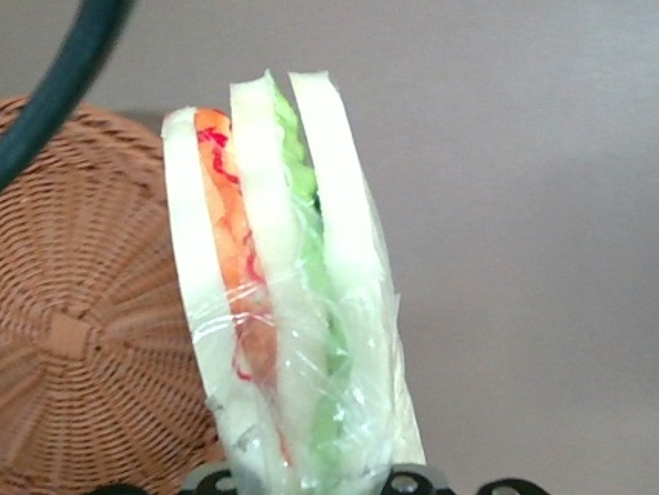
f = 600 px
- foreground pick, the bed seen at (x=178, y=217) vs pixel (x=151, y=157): not found
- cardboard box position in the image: no cardboard box visible
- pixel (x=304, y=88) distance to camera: 6.0 inches
